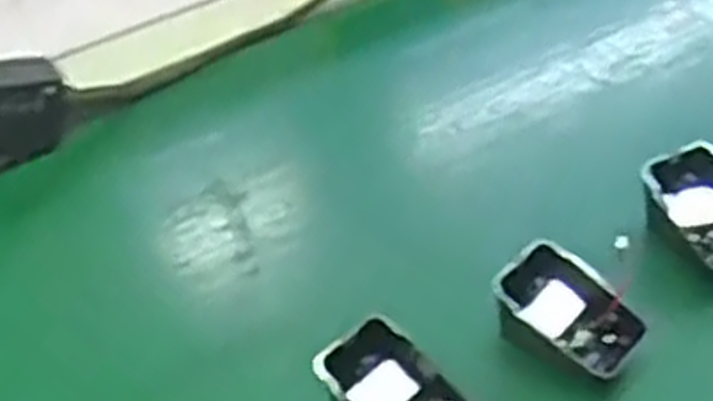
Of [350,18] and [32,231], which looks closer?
[32,231]

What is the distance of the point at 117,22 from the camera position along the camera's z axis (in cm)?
77.8

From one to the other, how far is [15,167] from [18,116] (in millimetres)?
34

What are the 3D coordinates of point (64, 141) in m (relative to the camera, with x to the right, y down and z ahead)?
(-0.177, -0.036, 0.694)

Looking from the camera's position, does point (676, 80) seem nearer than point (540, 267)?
No

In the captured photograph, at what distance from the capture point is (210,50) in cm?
75.3

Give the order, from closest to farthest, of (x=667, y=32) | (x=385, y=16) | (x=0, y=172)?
(x=0, y=172), (x=667, y=32), (x=385, y=16)

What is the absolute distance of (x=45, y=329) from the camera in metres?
0.68

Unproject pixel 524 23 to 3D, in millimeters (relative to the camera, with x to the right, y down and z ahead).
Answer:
(116, -122, 800)

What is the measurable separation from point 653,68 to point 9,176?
41.1cm

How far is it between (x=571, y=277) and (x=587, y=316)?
2.0 centimetres

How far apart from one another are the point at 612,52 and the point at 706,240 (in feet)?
0.68

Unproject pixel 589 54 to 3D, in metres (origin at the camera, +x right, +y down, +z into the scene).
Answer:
(0.155, -0.097, 0.770)

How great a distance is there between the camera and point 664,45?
2.445ft

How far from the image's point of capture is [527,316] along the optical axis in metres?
0.57

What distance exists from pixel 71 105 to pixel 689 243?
0.37 m

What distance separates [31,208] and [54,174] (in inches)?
0.98

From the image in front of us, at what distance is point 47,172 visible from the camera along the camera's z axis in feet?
2.26

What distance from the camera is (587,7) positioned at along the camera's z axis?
2.593 feet

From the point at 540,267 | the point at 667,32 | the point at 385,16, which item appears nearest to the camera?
the point at 540,267

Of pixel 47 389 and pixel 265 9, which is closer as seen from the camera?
pixel 47 389

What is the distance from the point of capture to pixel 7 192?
679mm

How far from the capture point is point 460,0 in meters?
0.91
